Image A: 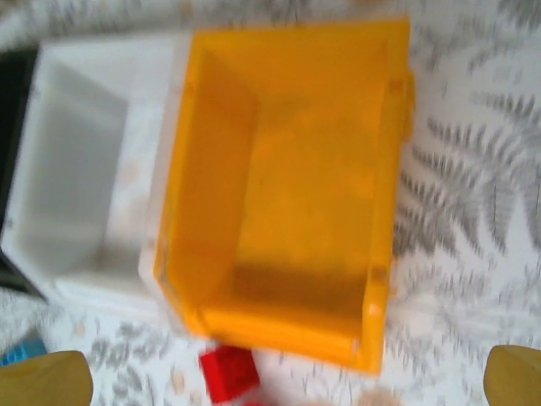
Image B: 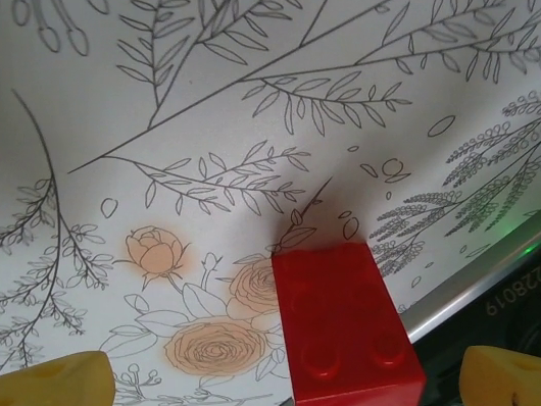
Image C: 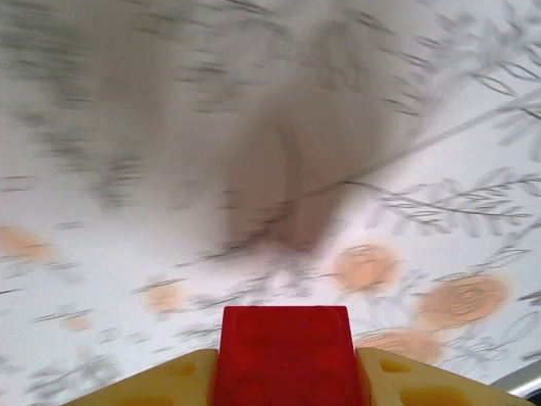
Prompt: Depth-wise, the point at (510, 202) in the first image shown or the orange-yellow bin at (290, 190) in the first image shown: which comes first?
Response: point at (510, 202) in the first image shown

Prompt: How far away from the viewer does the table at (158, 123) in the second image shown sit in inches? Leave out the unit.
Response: 3.8

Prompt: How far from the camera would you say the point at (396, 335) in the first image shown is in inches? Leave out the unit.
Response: 9.4

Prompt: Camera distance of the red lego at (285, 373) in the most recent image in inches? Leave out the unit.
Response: 3.1

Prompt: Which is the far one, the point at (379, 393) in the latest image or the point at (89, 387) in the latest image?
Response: point at (89, 387) in the latest image

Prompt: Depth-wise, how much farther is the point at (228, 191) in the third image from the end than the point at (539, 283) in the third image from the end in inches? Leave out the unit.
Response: 2.0

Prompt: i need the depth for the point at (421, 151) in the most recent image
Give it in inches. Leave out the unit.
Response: 3.7

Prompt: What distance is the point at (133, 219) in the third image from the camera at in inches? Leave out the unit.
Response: 4.4

